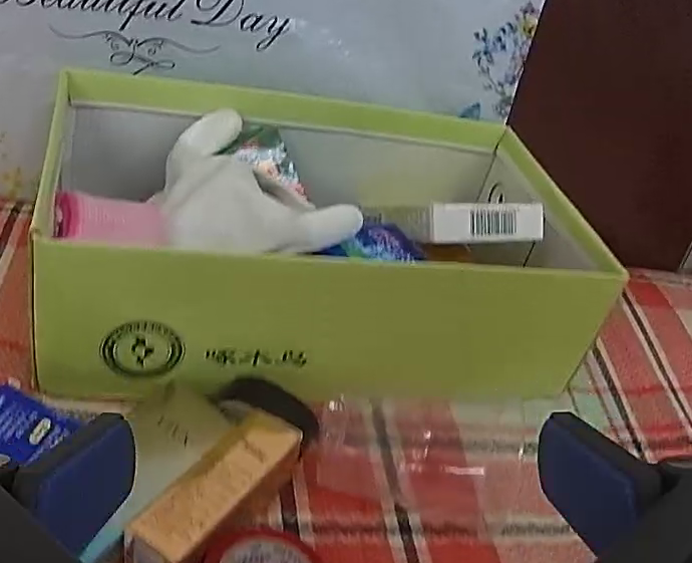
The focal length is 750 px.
| camera range to the white barcode box at column 483, row 220 | 38 centimeters |
| camera range to point column 296, row 78 | 43 centimeters |
| camera range to the orange box at column 217, row 492 | 27 centimeters |
| camera range to the lime-green box at column 325, row 325 | 32 centimeters |
| camera range to the white glove at column 235, row 195 | 35 centimeters |
| camera range to point column 96, row 296 | 28 centimeters |
| point column 288, row 291 range from camera | 30 centimeters |
